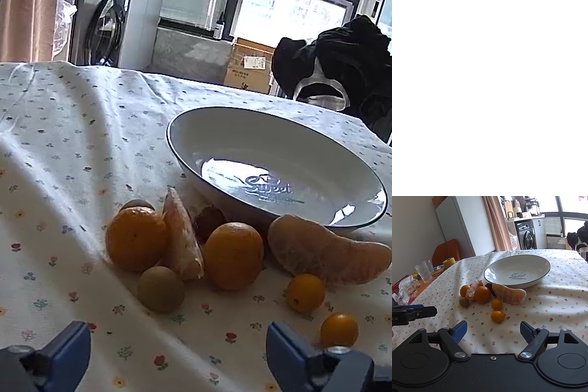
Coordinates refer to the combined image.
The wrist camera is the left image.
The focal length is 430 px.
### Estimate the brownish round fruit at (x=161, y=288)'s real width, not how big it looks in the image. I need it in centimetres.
3 centimetres

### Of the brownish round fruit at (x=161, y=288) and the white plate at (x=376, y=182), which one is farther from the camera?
the white plate

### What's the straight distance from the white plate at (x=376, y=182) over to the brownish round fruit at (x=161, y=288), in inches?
10 inches

